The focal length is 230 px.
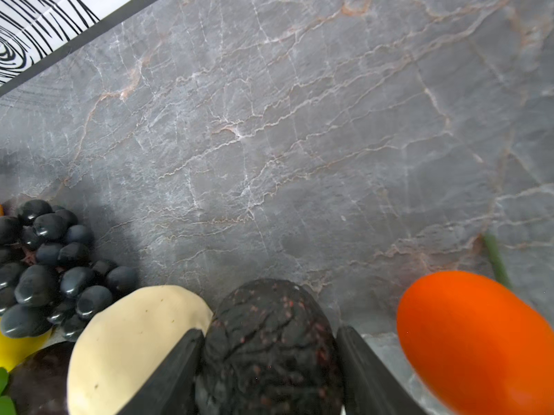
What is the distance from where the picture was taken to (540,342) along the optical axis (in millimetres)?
64

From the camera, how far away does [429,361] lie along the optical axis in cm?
7.8

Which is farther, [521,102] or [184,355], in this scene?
[521,102]

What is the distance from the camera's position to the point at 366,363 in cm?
7.2

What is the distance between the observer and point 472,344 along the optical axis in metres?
0.069

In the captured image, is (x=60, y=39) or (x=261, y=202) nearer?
(x=261, y=202)

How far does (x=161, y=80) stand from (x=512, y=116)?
0.203m

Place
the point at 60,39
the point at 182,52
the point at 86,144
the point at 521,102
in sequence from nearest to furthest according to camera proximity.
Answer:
1. the point at 521,102
2. the point at 182,52
3. the point at 86,144
4. the point at 60,39

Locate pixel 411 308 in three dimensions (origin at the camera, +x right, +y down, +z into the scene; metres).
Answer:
(0.049, 0.034, 0.086)

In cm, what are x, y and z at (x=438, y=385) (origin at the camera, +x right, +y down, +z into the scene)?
(5.2, 5.3, 7.6)

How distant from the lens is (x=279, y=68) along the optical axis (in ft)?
0.443

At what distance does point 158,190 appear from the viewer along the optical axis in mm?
164

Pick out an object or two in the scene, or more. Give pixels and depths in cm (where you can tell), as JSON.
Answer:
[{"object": "orange", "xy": [480, 341], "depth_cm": 6.8}, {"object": "black grapes", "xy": [34, 266]}, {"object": "beige lumpy fruit", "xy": [135, 341], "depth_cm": 9.9}, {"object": "dark avocado", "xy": [264, 309], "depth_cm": 8.0}]

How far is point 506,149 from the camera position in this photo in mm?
96

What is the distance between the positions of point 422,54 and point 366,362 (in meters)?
0.124

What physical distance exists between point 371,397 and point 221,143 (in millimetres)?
134

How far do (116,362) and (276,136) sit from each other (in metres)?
0.124

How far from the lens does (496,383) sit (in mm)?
65
